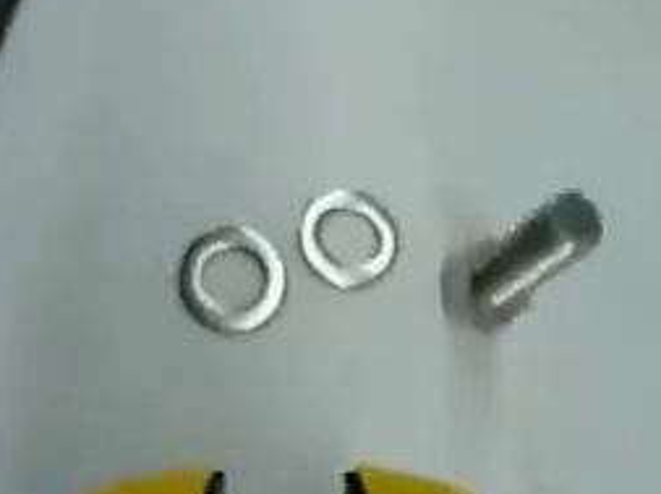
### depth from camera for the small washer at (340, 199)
19.8 cm

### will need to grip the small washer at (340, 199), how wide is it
3.5 cm

